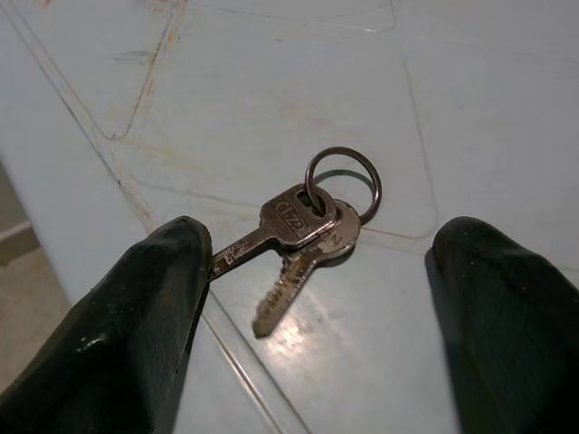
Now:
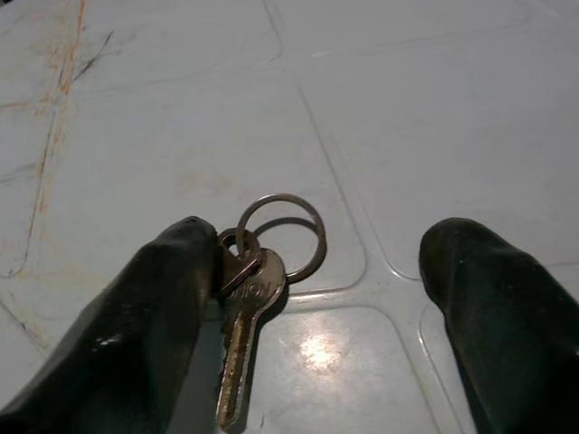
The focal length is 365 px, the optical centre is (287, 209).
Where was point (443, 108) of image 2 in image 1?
[533, 120]
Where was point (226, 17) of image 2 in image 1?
out of view
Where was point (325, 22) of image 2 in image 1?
[440, 12]
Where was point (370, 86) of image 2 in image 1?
[470, 81]
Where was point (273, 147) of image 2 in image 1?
[371, 105]
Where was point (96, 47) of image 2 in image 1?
out of view
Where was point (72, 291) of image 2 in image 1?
[167, 167]
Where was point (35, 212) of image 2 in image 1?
[142, 93]
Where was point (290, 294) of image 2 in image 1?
[363, 228]
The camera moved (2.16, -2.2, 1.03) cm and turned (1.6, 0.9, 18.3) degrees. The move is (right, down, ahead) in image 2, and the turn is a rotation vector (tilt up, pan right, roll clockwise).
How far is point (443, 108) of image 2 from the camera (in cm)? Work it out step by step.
In image 1: (533, 120)
Lens distortion: small
Corrected for the turn = (533, 120) rotated by (-1.6, -0.9, -18.3) degrees = (485, 61)
Parallax in y = 61 - 108 = -47 px
Pixels from centre = 61 - 209 = -148 px
Depth = (focal length * move down - pixels from centre * move ahead) / parallax = (365 * (-2.2) - (-148) * 1.03) / (-47) = (-803 - (-152.44)) / (-47) = -650.56 / (-47) = 13.8 cm
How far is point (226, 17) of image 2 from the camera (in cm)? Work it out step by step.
In image 1: out of view, so can't triangulate
Estimated depth: about 18.8 cm
